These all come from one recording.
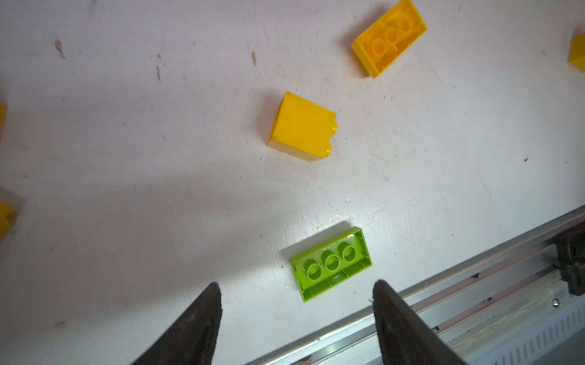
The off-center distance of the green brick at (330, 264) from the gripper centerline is 0.032 metres right.
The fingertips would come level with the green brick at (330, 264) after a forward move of 0.060 metres.
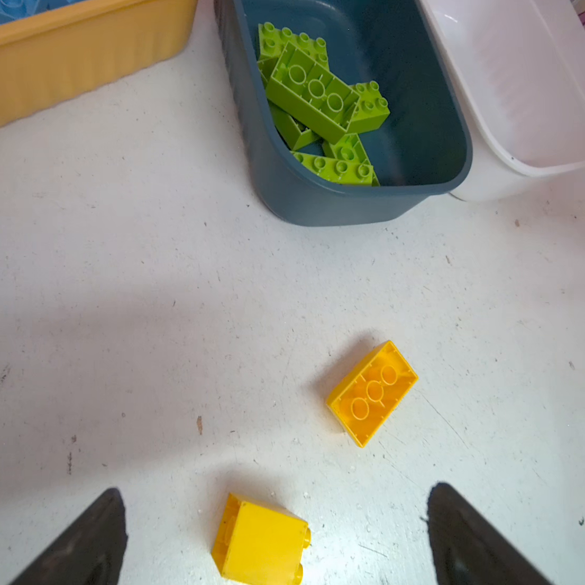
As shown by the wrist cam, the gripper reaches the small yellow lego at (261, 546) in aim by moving down.
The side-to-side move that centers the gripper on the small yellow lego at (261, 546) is 0.004 metres left.
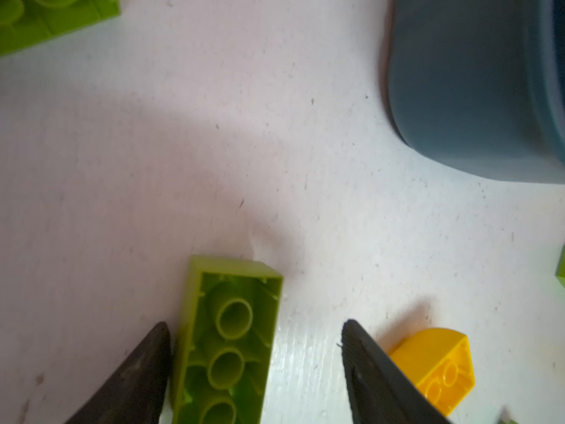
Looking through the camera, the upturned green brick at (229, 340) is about 0.091 metres away.
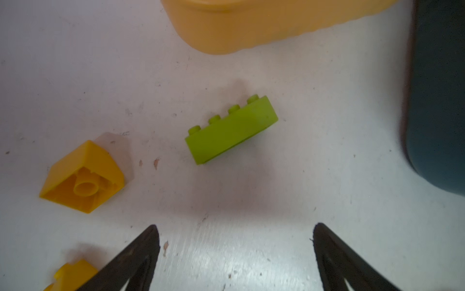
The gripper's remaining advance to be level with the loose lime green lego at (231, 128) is 0.042 metres.
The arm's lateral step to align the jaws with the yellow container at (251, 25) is 0.014 metres right.
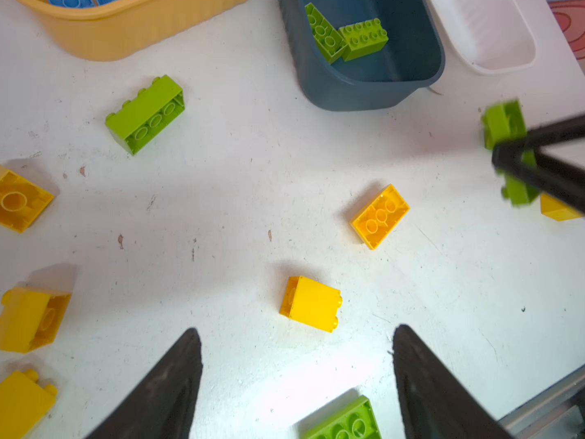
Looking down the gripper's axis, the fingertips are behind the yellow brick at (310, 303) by 0.098 metres.
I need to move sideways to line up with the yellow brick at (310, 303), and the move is 0.016 metres right.
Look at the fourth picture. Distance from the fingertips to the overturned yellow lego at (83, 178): 0.107 metres.
